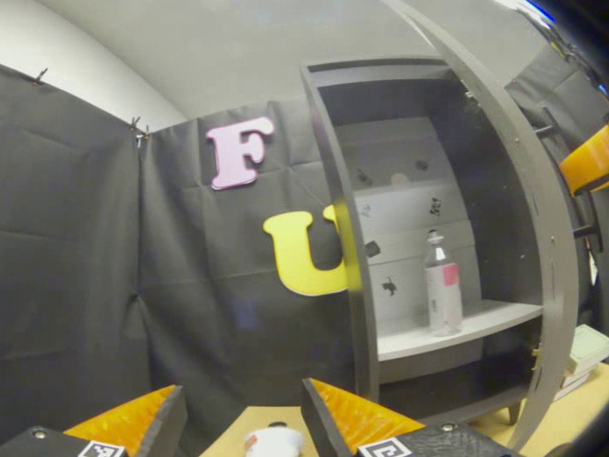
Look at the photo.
**Check whether the pale shelf located at (455, 329) lies at a greater depth than pixel (317, 41).
(1) No (2) Yes**
(1)

**Next, the distance between pixel (259, 279) and the bottle located at (443, 286).
(1) 265 centimetres (2) 104 centimetres (3) 166 centimetres (4) 65 centimetres**
(4)

**In this photo, does pixel (260, 273) lie less than 60 centimetres from the point the shot was taken from?
(1) No (2) Yes**
(1)

**Pick the nearer of the bottle located at (443, 286) and the cabinet located at (429, 216).
(1) the cabinet (2) the bottle**
(2)

**Would pixel (284, 232) be more than 200 centimetres from the camera in this shot?
(1) No (2) Yes**
(1)

**I'd like the distance from the camera to pixel (54, 211).
(1) 66 centimetres (2) 137 centimetres (3) 576 centimetres (4) 281 centimetres**
(1)

**If you measured from the camera, would pixel (356, 176) or pixel (310, 234) be closer?
(1) pixel (310, 234) (2) pixel (356, 176)**
(2)

